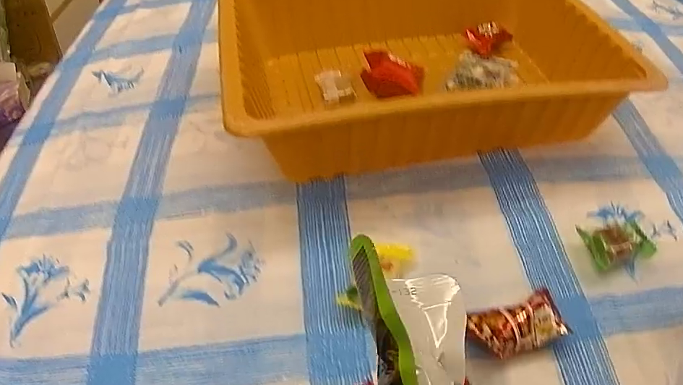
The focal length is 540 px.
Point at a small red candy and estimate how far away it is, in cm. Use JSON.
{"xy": [387, 74], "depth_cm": 35.1}
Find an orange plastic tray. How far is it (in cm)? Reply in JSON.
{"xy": [287, 29], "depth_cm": 40.1}
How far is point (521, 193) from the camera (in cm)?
32.8
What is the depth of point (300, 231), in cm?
29.9
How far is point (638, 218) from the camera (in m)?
0.324
